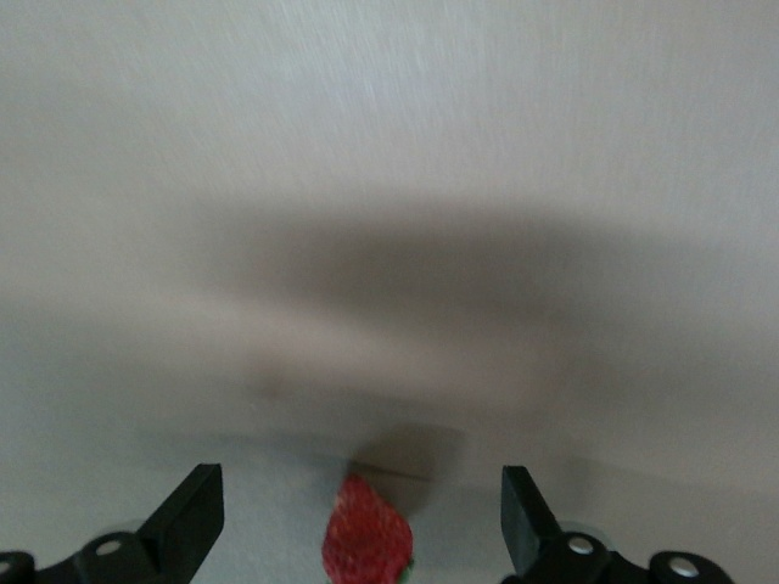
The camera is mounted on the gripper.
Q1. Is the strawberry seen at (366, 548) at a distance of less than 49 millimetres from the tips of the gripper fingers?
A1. Yes

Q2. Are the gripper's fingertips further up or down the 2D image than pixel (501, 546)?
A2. Up

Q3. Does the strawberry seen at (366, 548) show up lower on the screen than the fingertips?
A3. Yes

